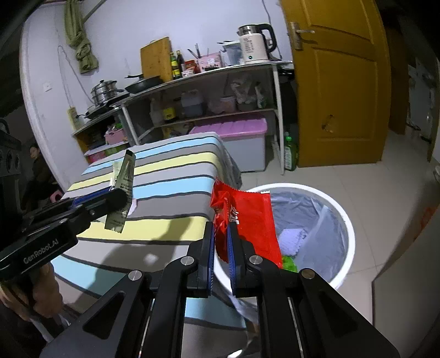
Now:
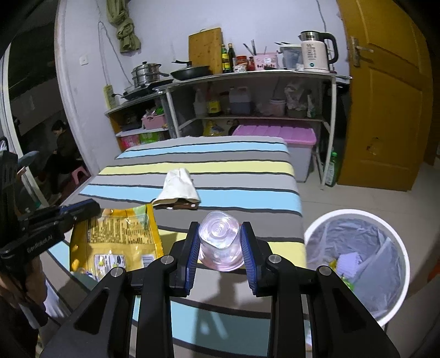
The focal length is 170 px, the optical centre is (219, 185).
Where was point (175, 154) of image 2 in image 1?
hidden
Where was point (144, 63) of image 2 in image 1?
[102, 82]
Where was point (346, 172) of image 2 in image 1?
[305, 154]
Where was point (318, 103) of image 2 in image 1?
[269, 93]
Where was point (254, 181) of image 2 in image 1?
[175, 173]
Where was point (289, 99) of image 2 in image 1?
[237, 93]
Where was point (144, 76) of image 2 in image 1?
[102, 95]
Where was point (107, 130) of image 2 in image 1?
[76, 150]
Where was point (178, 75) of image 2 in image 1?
[132, 88]
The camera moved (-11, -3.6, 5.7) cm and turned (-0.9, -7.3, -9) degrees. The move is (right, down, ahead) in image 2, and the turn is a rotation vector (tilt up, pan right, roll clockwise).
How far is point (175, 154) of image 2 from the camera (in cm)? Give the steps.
In image 1: hidden, so can't triangulate
Depth ≈ 47.3 cm
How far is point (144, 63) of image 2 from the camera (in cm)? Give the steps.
In image 1: (102, 82)
Lens distortion: too large to triangulate
Depth ≈ 103.7 cm
